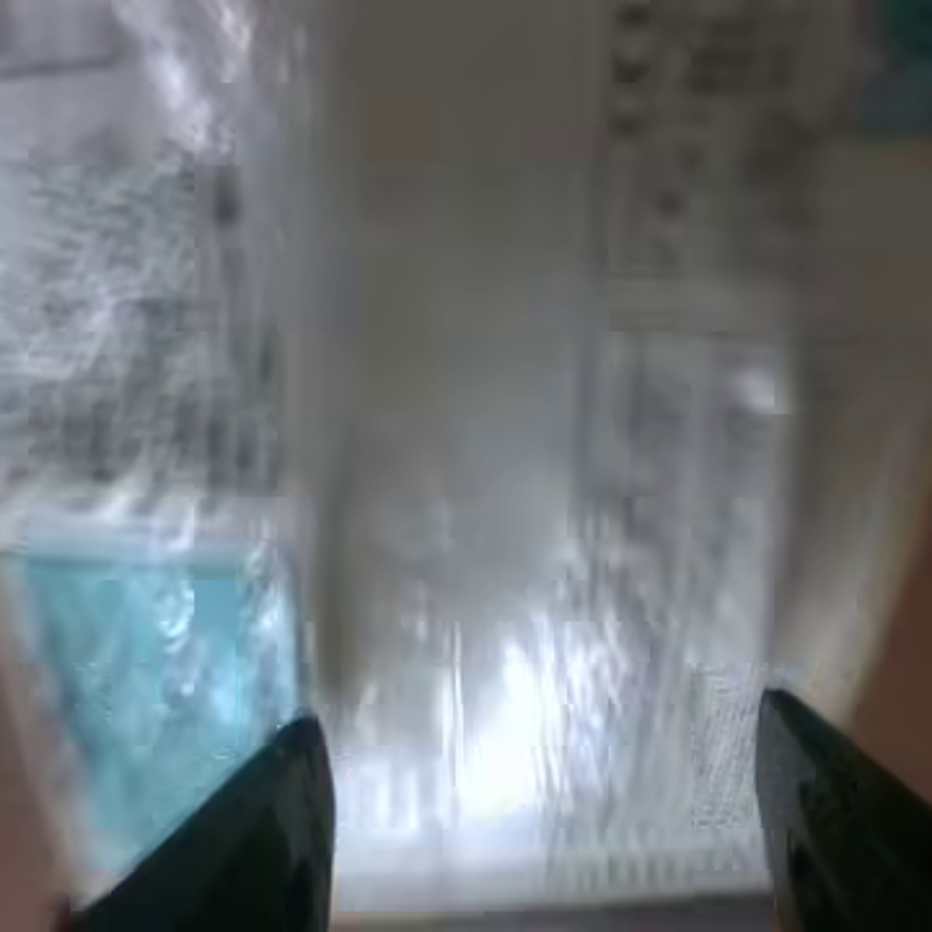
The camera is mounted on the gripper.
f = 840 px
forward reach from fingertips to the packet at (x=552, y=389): 5 cm
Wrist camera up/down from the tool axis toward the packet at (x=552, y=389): up
